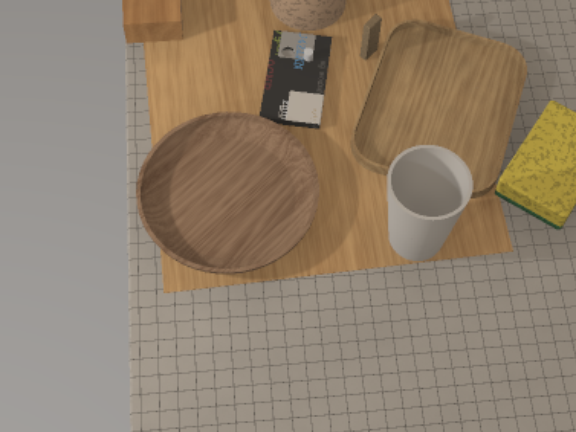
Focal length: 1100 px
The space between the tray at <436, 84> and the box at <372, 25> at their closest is 0.005 m.
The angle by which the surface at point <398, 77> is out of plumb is 90 deg.
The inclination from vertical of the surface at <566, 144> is 90 deg.
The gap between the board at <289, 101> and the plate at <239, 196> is 0.008 m.
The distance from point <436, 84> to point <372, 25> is 0.087 m.
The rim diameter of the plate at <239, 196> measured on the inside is 0.153 m.
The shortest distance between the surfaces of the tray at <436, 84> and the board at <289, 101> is 0.031 m.
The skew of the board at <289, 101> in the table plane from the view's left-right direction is 83 deg.
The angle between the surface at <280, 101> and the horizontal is 0 deg.
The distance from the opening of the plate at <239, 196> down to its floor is 0.016 m.
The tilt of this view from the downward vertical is 27 deg.
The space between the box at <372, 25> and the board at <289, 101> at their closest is 0.029 m.
